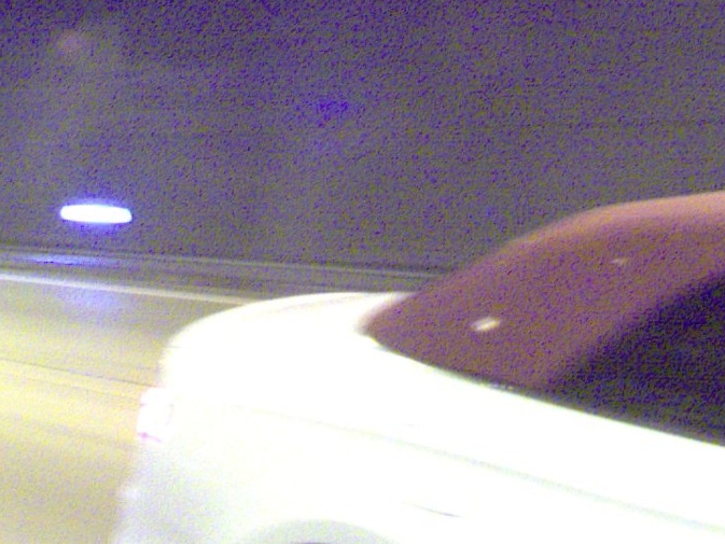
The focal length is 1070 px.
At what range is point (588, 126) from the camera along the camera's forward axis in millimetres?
10698

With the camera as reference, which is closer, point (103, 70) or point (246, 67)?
point (246, 67)

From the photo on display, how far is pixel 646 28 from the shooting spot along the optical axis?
10.3 meters

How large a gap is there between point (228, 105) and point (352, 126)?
184 cm

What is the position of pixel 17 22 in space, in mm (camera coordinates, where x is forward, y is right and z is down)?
(15022, -5052, -3543)

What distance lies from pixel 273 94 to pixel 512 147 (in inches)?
120

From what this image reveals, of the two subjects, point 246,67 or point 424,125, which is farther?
point 246,67

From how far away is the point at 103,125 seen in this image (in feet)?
46.3

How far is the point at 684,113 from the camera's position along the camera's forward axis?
33.4 ft

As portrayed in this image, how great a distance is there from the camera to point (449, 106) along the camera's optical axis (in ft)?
37.4

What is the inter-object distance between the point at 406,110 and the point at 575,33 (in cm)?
197

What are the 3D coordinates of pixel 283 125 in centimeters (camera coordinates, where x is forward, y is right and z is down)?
(1258, -93, -168)

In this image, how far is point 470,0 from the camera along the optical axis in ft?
37.0

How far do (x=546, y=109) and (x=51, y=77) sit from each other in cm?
736

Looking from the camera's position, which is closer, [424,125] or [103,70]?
[424,125]

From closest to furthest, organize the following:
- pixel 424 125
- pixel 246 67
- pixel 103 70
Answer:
pixel 424 125
pixel 246 67
pixel 103 70

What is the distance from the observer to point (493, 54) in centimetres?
1117

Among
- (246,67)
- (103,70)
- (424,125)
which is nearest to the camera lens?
(424,125)

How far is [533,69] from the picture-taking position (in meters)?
11.0

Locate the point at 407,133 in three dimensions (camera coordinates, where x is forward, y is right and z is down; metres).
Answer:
(11.77, 0.47, -1.47)

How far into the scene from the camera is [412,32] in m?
11.6

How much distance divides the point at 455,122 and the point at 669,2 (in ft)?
7.76

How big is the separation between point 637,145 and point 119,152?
6.77 metres
